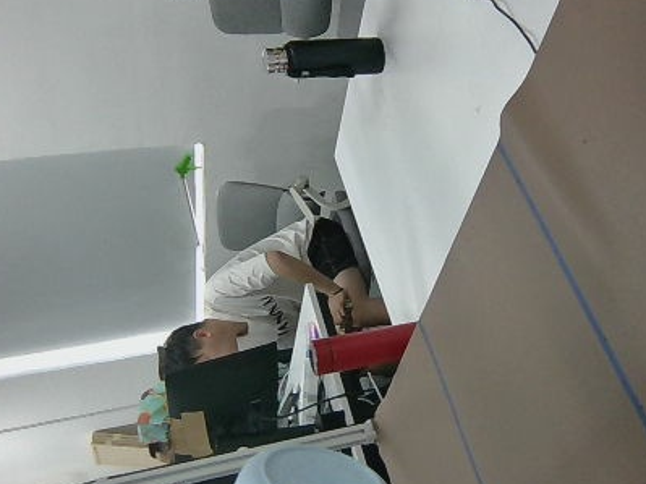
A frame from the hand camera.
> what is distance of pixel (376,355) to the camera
131.9 cm
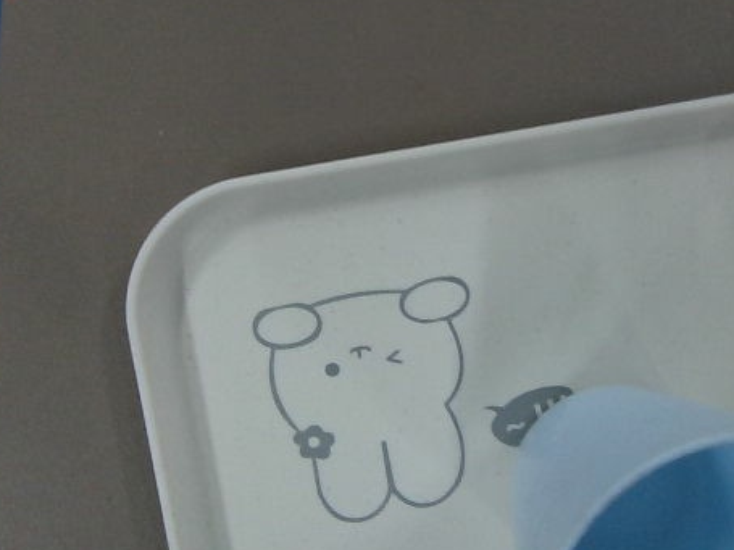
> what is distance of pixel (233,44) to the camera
20.3 cm
